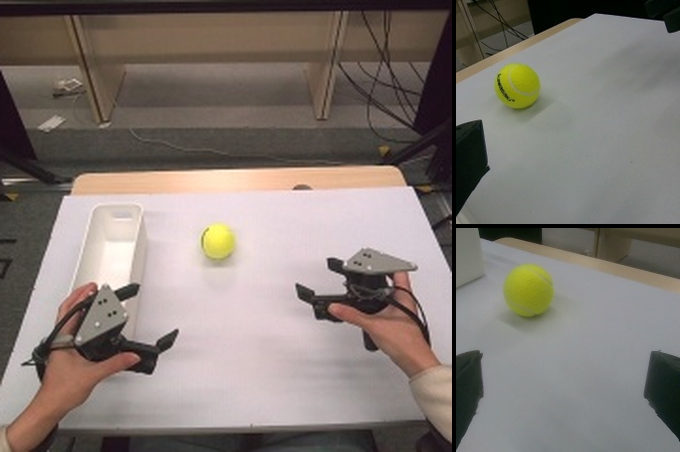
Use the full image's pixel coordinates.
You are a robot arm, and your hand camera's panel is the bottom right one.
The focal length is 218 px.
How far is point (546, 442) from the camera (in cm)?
18.0
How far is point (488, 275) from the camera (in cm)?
40.5
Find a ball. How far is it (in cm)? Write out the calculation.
Pixel: (528, 289)
Edge pixels: (528, 264), (528, 316)
Span in the image = 316 − 264 = 52 px
Actual span ≈ 6.4 cm
Distance from the camera = focal length × actual span ÷ span in the image = 218 × 6.4 ÷ 52 = 26.8 cm
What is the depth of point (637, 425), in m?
0.19
